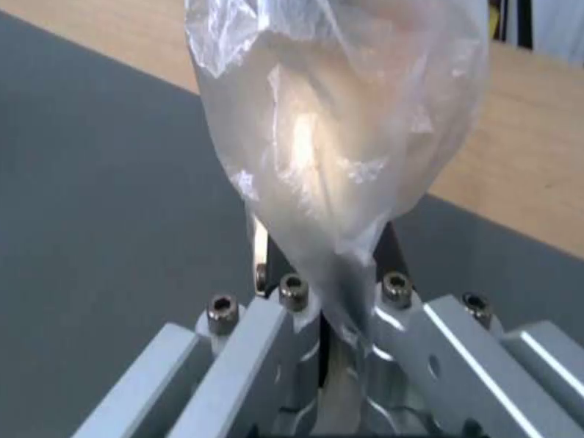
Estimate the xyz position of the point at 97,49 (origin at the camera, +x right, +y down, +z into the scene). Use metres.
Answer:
(-0.166, -0.109, 0.300)

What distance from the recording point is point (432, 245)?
18.9 centimetres

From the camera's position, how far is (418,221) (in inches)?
7.85

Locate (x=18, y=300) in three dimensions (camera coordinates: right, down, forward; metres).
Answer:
(-0.116, 0.026, 0.152)

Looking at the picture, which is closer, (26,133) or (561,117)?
(26,133)

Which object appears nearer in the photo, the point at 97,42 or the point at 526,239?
the point at 526,239

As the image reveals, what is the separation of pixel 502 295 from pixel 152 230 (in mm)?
173

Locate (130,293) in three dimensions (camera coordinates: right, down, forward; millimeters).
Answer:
(-71, 24, 159)

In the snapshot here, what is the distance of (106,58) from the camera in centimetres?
28.9

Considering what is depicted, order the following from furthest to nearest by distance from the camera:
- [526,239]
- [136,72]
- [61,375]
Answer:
1. [136,72]
2. [526,239]
3. [61,375]

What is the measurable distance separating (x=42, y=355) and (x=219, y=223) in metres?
0.085

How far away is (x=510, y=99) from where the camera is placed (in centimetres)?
29.9

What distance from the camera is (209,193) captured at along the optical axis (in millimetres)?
200

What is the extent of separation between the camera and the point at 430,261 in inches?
7.20

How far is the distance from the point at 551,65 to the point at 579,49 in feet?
7.145

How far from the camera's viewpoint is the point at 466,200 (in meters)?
0.214

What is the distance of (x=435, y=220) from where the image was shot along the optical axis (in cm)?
20.1

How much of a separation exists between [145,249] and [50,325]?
0.145 ft

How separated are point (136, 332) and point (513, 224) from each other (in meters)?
0.201

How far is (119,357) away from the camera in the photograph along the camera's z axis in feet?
0.463

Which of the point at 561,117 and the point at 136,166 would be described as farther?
the point at 561,117

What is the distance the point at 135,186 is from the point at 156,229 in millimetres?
32

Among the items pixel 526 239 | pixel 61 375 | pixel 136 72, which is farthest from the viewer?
pixel 136 72
